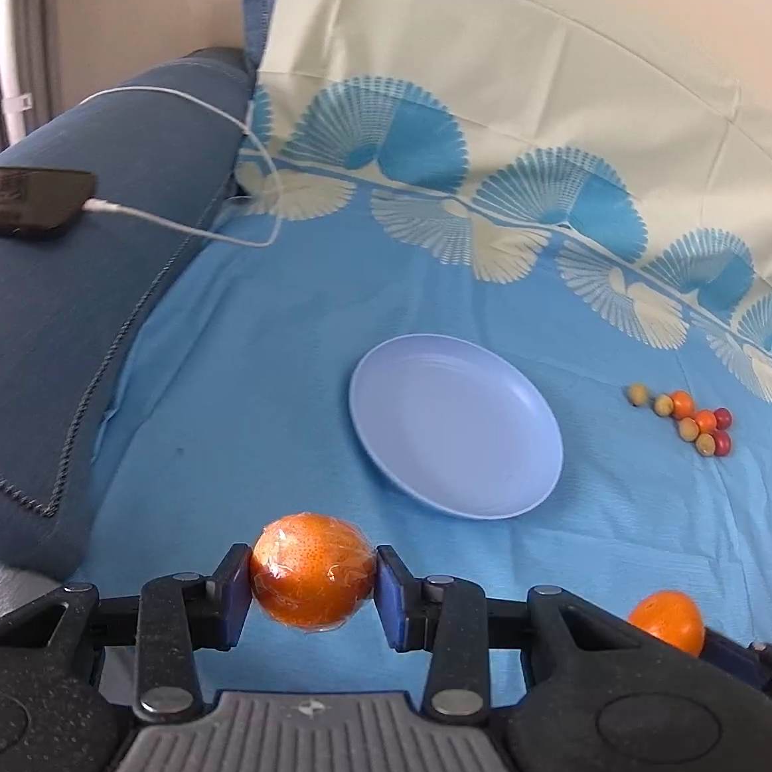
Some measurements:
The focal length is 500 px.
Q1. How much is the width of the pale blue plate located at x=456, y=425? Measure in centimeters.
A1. 19.4 cm

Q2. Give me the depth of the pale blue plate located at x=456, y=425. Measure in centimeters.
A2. 41.4 cm

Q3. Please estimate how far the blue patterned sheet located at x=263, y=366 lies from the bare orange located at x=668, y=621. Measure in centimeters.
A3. 35.6 cm

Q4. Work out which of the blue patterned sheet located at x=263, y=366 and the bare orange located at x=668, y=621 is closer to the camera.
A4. the bare orange

